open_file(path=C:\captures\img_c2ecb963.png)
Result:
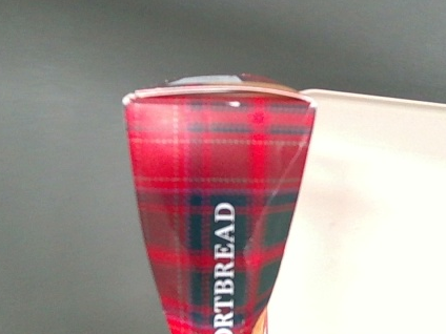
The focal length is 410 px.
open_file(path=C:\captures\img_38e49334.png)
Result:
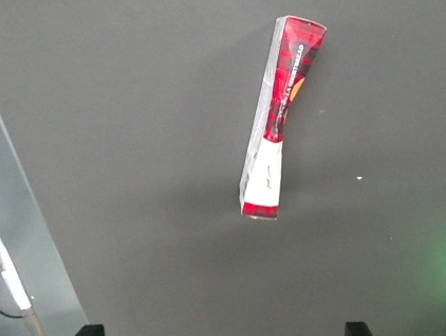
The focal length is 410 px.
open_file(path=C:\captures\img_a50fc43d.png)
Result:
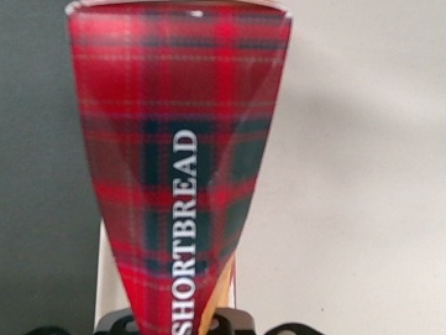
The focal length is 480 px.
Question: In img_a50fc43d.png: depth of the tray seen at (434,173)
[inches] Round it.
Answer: Approximately 11 in.

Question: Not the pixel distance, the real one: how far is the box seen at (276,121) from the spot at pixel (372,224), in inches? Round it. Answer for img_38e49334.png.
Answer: Around 10 in, point to point.

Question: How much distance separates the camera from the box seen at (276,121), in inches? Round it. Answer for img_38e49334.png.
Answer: 16 in from the camera.

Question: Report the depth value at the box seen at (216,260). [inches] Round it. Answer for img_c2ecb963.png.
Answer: It's about 4 in away.

